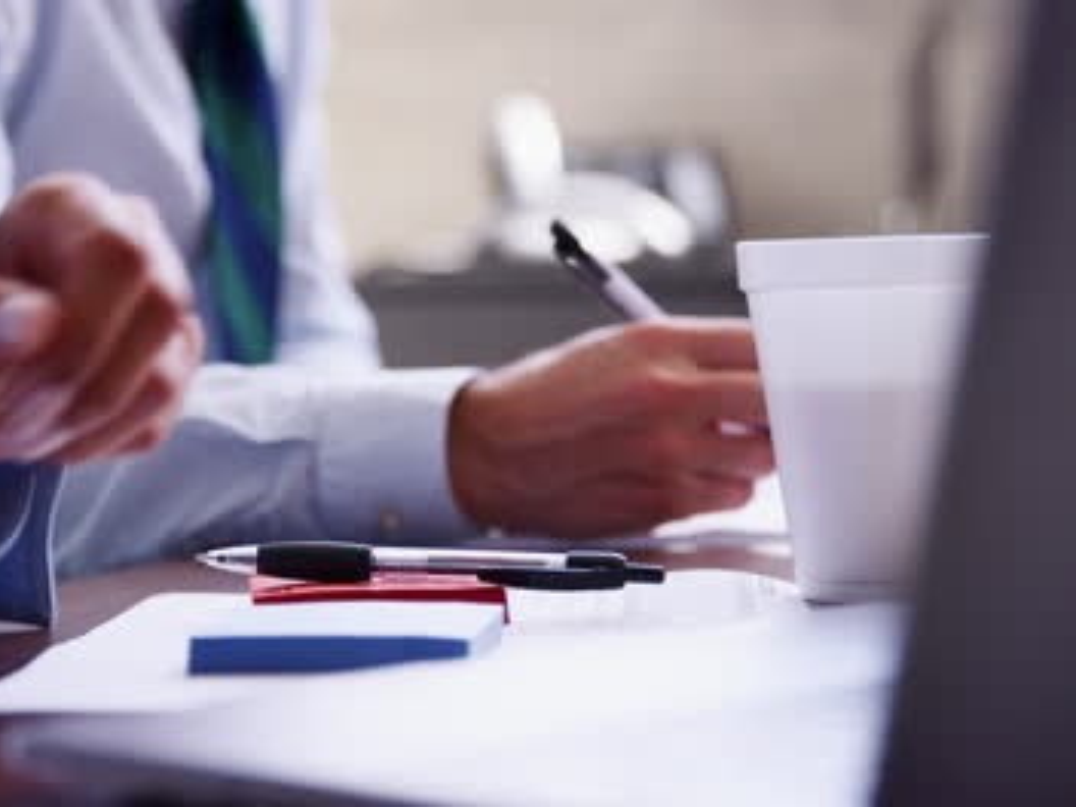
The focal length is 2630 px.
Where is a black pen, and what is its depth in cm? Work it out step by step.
Position in the image: (429, 560)
Edges: (203, 554), (661, 573)
Apparent size = √((661 − 203)² + (573 − 554)²) = 458 px
Real size ≈ 13.3 cm
Distance = focal length × real size / apparent size = 2630 × 13.3 / 458 = 76.4 cm
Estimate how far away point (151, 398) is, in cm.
66.2
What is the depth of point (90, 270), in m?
0.63
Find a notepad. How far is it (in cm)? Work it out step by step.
Position in the image: (340, 637)
Edges: (191, 646), (502, 622)
Apparent size = √((502 − 191)² + (646 − 622)²) = 312 px
Real size ≈ 7.7 cm
Distance = focal length × real size / apparent size = 2630 × 7.7 / 312 = 64.9 cm
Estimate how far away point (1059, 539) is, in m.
0.45
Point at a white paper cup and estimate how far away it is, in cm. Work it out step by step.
Position in the image: (857, 392)
Edges: (848, 600), (863, 239)
Apparent size = √((863 − 848)² + (600 − 239)²) = 361 px
Real size ≈ 10.0 cm
Distance = focal length × real size / apparent size = 2630 × 10.0 / 361 = 72.9 cm
